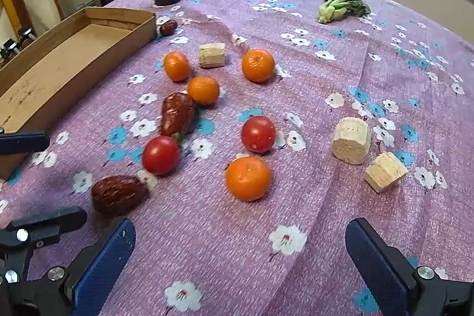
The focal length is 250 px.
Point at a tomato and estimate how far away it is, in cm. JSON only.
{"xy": [258, 131], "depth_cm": 20.3}
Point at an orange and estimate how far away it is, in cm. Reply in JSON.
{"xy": [247, 174], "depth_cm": 17.9}
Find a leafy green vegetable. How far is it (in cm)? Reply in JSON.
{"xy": [338, 5], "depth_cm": 37.5}
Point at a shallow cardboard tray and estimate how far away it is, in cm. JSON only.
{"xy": [55, 71], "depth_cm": 30.2}
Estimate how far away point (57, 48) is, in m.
0.348
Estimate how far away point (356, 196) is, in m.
0.190
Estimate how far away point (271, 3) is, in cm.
42.0
